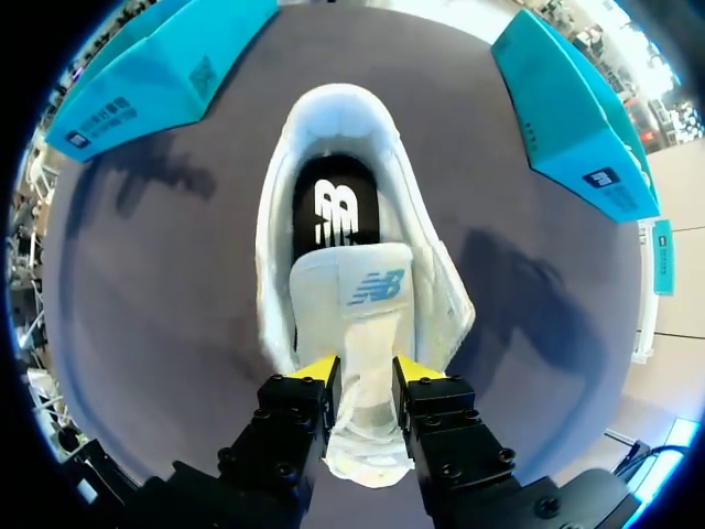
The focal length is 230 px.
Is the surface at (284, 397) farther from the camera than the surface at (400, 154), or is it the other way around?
The surface at (400, 154), by depth.
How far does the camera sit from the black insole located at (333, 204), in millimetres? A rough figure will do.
About 149 mm.
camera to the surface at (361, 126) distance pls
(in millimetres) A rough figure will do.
The surface at (361, 126) sits about 93 mm away.
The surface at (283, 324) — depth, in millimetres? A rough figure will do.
Approximately 107 mm.
